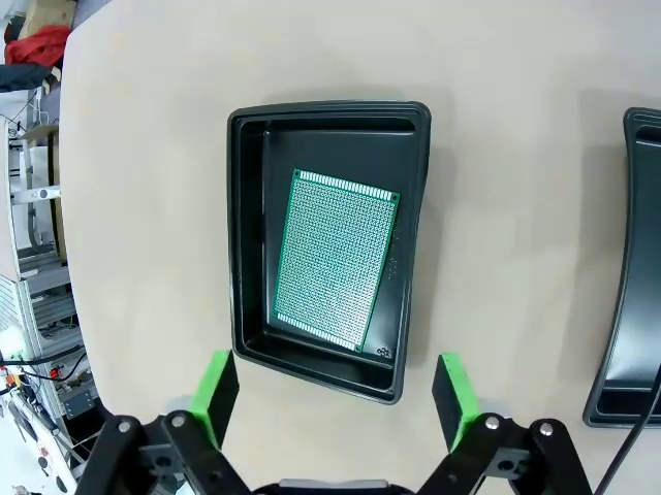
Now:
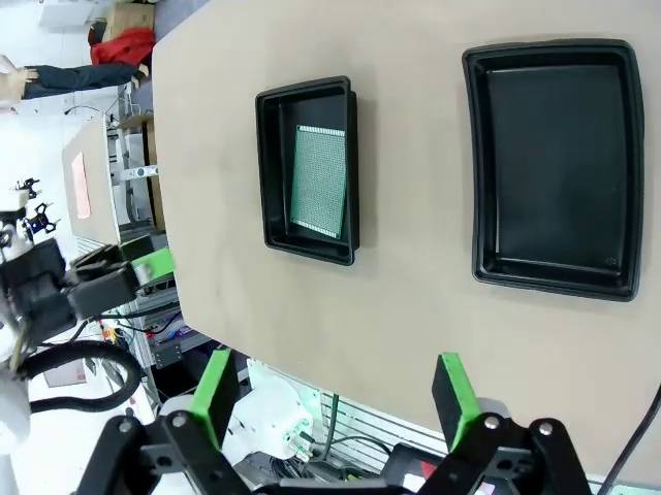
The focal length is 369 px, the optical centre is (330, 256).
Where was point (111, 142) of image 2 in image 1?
[15, 154]
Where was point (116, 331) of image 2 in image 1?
[20, 378]
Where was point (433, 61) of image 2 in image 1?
[552, 104]
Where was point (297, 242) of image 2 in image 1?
[288, 353]
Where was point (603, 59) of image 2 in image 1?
out of view
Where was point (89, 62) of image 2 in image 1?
[3, 61]
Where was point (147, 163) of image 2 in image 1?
[51, 182]
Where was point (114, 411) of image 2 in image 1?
[27, 460]
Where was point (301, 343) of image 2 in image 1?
[283, 466]
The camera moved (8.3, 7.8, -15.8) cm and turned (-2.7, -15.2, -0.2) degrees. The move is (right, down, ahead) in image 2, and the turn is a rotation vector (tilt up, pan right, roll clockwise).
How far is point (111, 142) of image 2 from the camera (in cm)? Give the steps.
Same point in image 1: (15, 154)
Lens distortion: too large to triangulate
Depth by eye ≈ 199.7 cm
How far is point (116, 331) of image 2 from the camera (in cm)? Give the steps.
Same point in image 1: (20, 378)
Lens distortion: too large to triangulate
Depth by eye ≈ 157.8 cm
